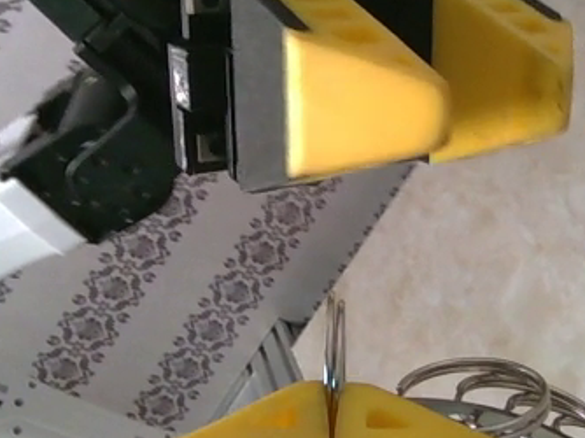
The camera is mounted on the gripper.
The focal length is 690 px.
Prompt: How far from the camera would you say the spot at (379, 375) is? [inches] Round it. Write numbers in words.
Response: twenty-six inches

Prompt: Which one is more in the foreground, the spot at (324, 134) or the spot at (90, 137)?
Response: the spot at (324, 134)

Prompt: which one closer to camera, the spot at (118, 368) or the spot at (298, 18)?
Response: the spot at (298, 18)

Prompt: Estimate the distance between the camera and the spot at (260, 360). [inches] Round it. Write numbers in words.
Response: thirty-five inches

Prompt: How far off is the spot at (424, 100) from whoever took this picture? [inches] Round it. Write numbers in words.
Response: six inches

